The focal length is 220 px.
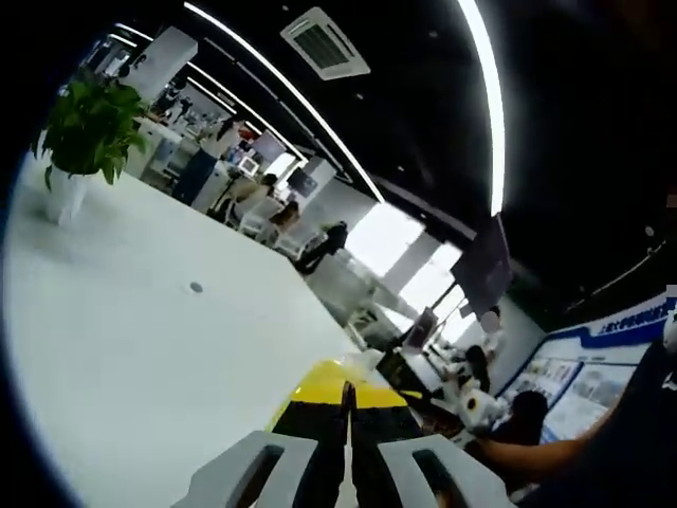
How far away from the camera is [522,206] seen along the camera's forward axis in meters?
2.01

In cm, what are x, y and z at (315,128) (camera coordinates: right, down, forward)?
(-76.3, -327.8, 423.0)

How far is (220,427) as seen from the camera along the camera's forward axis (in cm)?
24.1

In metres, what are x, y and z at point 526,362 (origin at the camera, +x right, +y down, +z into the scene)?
(3.189, 1.590, 2.869)

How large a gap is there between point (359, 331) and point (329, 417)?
7.579 ft

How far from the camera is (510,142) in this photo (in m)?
1.39

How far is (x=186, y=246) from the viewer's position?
56.5 cm

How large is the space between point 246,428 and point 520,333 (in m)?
4.57

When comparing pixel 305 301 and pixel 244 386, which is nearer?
pixel 244 386

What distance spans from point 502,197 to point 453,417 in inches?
87.80

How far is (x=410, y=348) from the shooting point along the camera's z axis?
1.03 metres

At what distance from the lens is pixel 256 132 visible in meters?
5.19

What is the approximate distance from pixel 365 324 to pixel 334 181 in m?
5.18

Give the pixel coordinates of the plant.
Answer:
[91,126]

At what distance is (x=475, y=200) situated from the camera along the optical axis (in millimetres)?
2814

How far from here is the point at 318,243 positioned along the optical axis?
386.9 cm

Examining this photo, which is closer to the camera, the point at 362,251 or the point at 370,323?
the point at 370,323

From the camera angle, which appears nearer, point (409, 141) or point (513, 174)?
point (513, 174)
